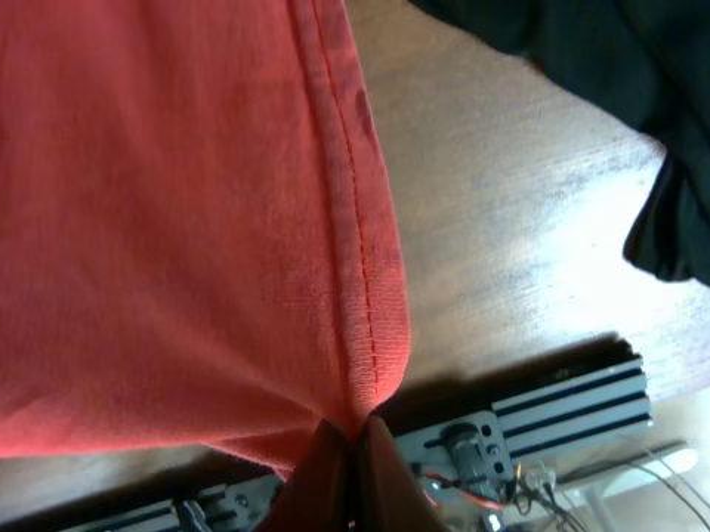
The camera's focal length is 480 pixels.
What's the range from the camera to the spot at [559, 312]?
1) 31.6 cm
2) 19.0 cm
1
Tell me how far into the scene the spot at [704, 189] sits, measured from the camera.
1) 27.3 cm
2) 15.4 cm
1
how far between the spot at [604, 113] and the spot at [630, 311]
1) 6.2 cm
2) 13.2 cm
2
Less than 50 cm from the camera: is that where the spot at [73, 491] is?
1) No
2) Yes
2
